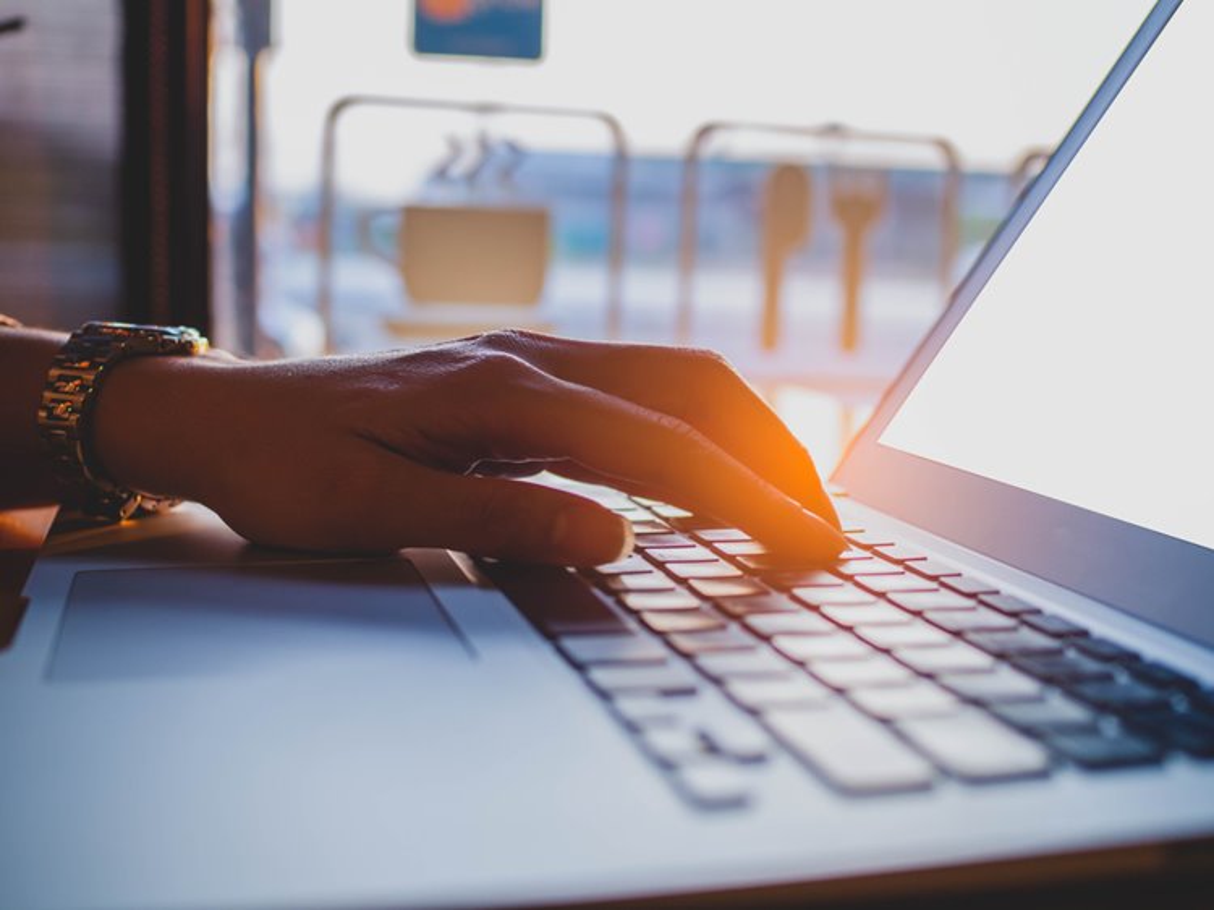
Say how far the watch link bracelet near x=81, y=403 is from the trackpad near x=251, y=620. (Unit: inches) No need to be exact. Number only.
5
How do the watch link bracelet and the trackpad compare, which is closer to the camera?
trackpad
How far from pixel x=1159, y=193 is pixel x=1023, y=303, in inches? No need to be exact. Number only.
2
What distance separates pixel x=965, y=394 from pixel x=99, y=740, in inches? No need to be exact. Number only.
11
